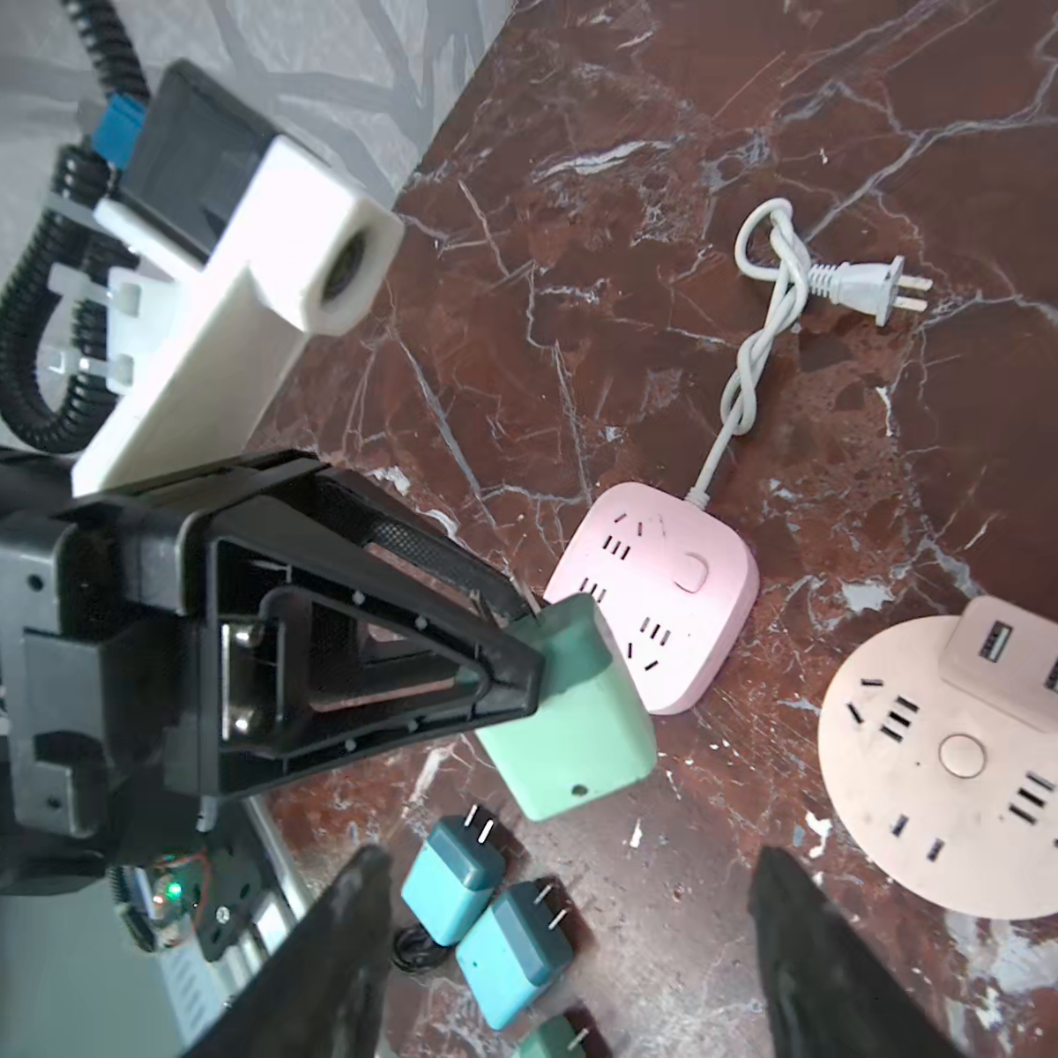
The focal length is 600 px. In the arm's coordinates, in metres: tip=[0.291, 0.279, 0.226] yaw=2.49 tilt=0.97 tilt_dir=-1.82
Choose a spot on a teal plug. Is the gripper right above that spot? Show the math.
Teal plug: at (453, 879)
Where the gripper would land: (798, 823)
Gap right in the image ≈ -0.173 m
Gap up in the image ≈ -0.026 m
Image right, in the arm's axes = (cos(yaw), sin(yaw)) = (cos(2.49), sin(2.49)) = (-0.795, 0.606)
Image up, in the arm's axes = (-sin(yaw), cos(yaw)) = (-0.606, -0.795)
Move = gap right × image right + gap up × image up = -0.173 × (-0.795, 0.606) + (-0.026) × (-0.606, -0.795) = (0.153, -0.084) m
Goal = tip + move = (0.291, 0.279) + (0.153, -0.084) = (0.444, 0.195) m
Distance to move = √(0.153² + (-0.084)²) = 0.175 m
Lined up (within 0.02 m)? 0.175 ≥ 0.02, so no
